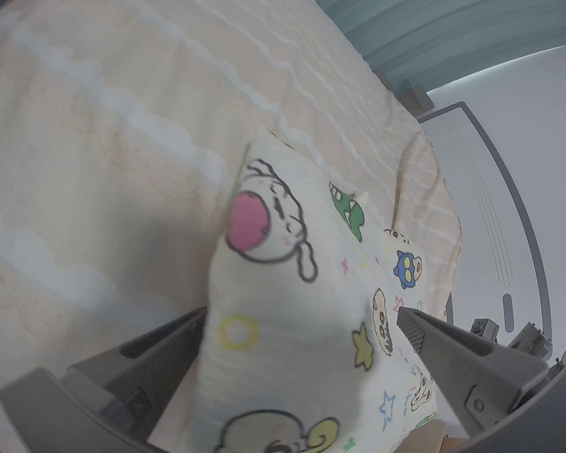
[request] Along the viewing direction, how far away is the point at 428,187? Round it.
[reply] 19 in
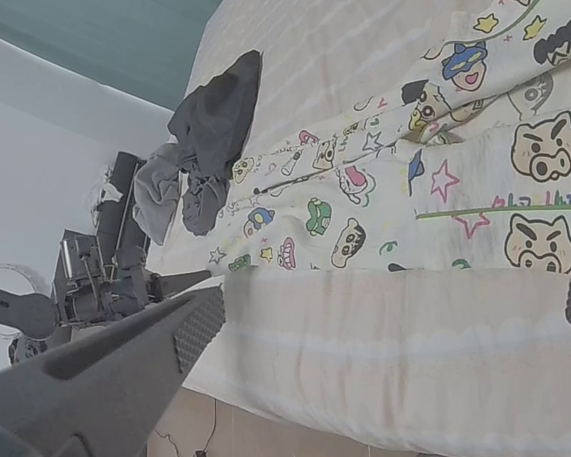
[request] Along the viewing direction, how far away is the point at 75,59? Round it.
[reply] 95 in
